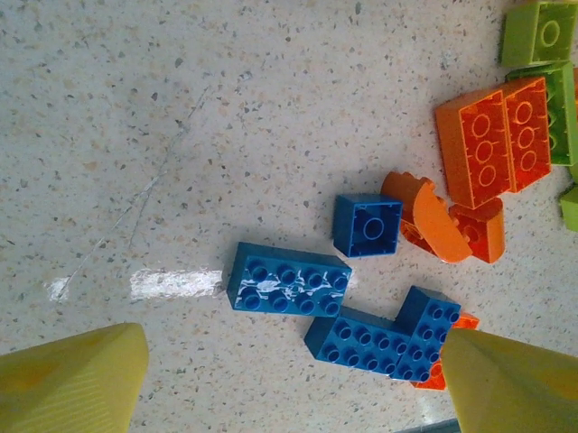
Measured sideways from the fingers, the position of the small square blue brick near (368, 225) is 0.042 meters to the right.
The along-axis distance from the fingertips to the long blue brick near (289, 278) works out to 0.084 meters.
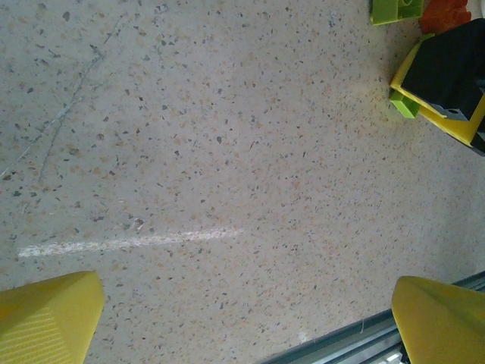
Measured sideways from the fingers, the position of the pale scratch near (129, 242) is 0.068 meters to the left.
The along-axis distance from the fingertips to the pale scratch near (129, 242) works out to 0.066 meters.
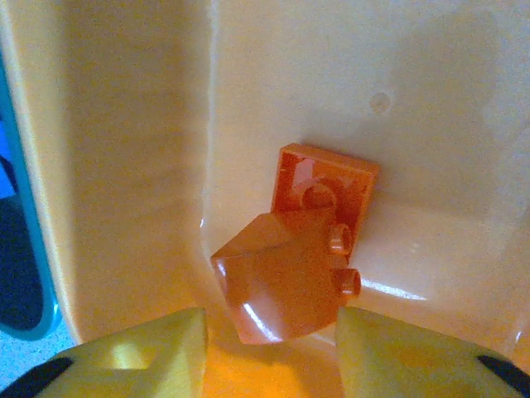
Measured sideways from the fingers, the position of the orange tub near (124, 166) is 0.050 meters to the left.
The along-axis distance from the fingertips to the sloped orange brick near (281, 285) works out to 0.006 meters.
